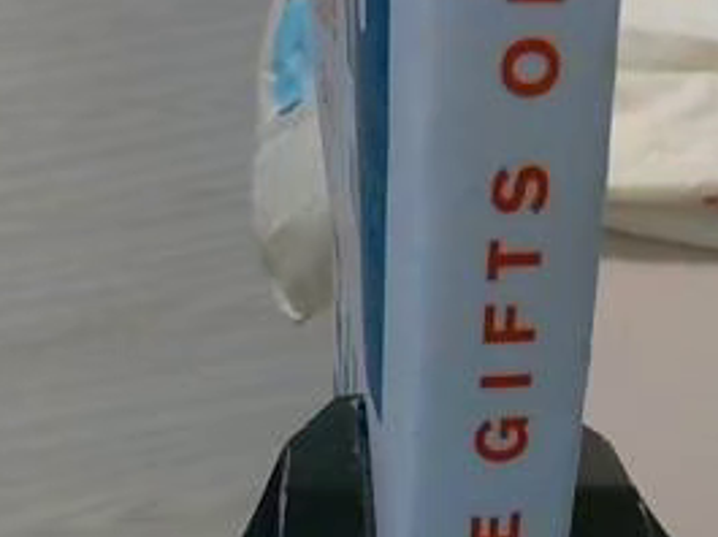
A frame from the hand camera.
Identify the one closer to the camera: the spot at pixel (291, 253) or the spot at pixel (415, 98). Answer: The spot at pixel (415, 98).
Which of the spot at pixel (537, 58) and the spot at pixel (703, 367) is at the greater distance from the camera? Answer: The spot at pixel (703, 367).
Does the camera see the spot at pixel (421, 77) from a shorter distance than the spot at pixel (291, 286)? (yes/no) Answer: Yes.
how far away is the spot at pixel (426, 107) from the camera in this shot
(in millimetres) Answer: 60 millimetres.
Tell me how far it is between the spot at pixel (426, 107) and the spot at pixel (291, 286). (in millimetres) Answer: 550 millimetres.
